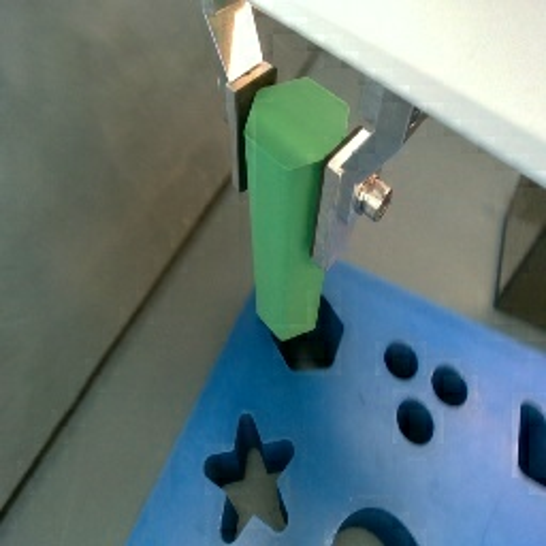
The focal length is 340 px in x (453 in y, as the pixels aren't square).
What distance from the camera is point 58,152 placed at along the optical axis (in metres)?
0.240

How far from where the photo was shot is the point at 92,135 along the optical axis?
256 mm

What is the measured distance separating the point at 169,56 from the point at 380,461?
29.6cm

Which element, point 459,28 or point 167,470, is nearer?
point 459,28

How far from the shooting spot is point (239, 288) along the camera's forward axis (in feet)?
0.909

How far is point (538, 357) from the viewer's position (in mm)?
184

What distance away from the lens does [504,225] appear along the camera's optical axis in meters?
0.295

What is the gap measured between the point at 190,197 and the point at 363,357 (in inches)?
7.63

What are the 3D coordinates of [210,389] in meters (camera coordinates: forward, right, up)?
(0.187, -0.032, -0.048)

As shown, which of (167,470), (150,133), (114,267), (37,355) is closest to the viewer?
(167,470)

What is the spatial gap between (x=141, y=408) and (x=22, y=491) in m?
0.079

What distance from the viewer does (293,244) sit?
0.455 feet

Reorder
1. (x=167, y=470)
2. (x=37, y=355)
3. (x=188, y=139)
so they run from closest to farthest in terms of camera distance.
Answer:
(x=167, y=470) < (x=37, y=355) < (x=188, y=139)

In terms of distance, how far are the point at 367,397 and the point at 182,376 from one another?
133 millimetres

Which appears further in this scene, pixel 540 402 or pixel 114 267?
pixel 114 267

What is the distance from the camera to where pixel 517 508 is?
0.497 feet

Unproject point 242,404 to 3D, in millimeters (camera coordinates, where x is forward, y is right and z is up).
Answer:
(182, -13, -53)

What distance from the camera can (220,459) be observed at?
0.175 meters

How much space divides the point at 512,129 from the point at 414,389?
140mm

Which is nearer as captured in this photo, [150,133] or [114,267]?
[114,267]

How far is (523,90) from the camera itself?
0.061m

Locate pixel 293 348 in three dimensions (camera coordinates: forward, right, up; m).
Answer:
(0.239, 0.019, -0.039)

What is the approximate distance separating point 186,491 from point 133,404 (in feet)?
0.303
